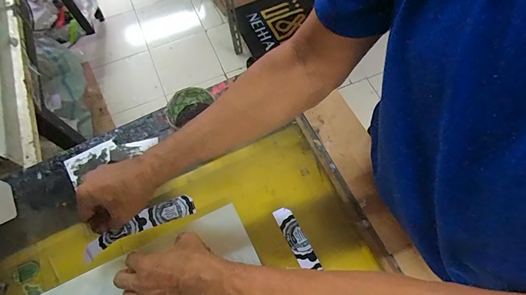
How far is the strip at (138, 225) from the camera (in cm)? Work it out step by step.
Opposite edges: (84, 252), (193, 200)
Physical size ≈ 17.5 cm
Size in the image = sqrt((193 - 84)^2 + (252 - 200)^2) = 121 px
Focal length ≈ 330 px
Depth = focal length * physical size / size in the image = 330 * 17.5 / 121 = 47.7 cm
